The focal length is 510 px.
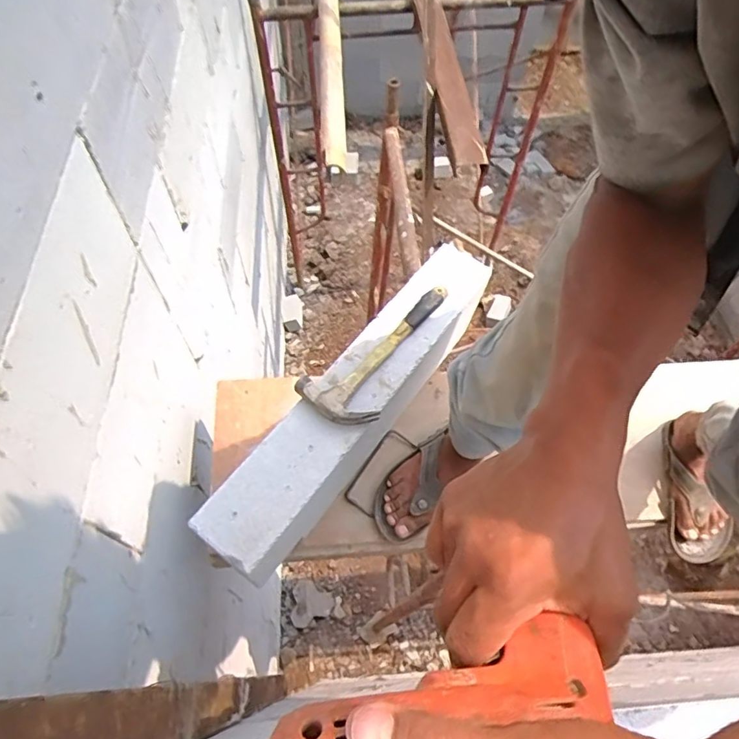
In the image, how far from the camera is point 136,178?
2.437ft

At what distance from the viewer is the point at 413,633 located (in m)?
2.235

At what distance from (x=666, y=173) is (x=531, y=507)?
21.0 cm

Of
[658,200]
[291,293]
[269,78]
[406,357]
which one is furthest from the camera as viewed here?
[291,293]

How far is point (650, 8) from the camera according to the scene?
226 millimetres

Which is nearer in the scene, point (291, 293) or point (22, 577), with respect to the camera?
point (22, 577)

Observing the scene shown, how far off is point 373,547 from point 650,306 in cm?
61.5

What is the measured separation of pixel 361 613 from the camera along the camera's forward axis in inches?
88.50

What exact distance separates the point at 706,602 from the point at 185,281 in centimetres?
193.5

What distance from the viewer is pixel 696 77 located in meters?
0.247

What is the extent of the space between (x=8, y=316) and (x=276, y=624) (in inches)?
77.29

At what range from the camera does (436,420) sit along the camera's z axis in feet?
3.012

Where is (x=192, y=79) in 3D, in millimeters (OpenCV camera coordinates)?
(-369, -605, 1064)

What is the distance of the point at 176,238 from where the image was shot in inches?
36.84

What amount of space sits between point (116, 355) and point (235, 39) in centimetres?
129.5

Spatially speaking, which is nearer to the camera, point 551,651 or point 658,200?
point 551,651

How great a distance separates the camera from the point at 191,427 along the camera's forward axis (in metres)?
0.985

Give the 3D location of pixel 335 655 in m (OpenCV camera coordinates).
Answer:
(-0.143, 1.199, 2.157)

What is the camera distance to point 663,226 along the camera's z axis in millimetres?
327

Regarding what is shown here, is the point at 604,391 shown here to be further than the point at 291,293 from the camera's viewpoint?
No

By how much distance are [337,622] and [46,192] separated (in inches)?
84.14

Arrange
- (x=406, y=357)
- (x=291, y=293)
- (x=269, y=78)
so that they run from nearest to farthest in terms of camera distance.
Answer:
(x=406, y=357) → (x=269, y=78) → (x=291, y=293)

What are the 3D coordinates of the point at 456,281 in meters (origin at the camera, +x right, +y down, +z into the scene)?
(0.136, -0.138, 0.801)
